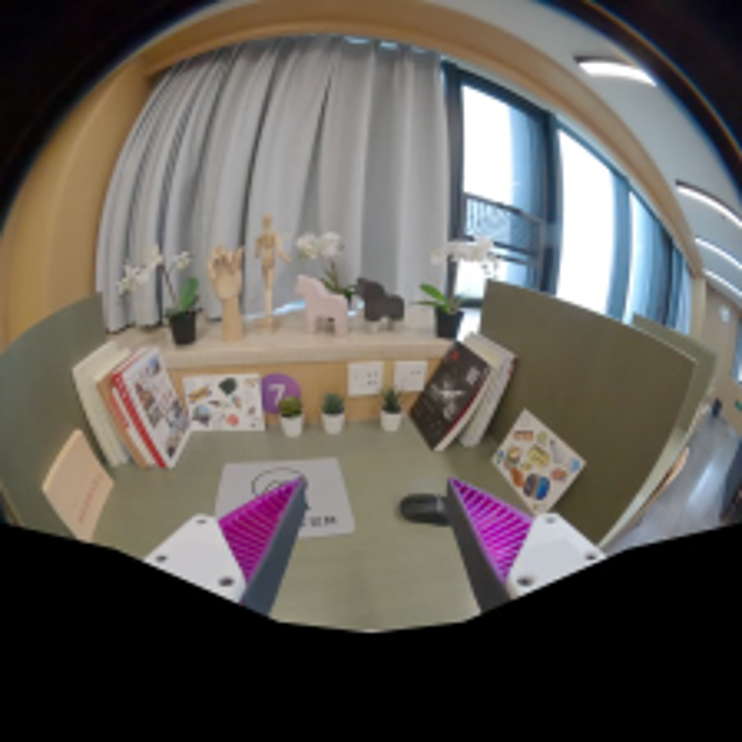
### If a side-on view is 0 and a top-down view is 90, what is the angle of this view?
24°

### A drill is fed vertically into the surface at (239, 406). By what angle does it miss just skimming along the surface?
10°

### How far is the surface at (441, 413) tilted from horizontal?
63°

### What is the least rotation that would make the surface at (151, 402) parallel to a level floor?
77°

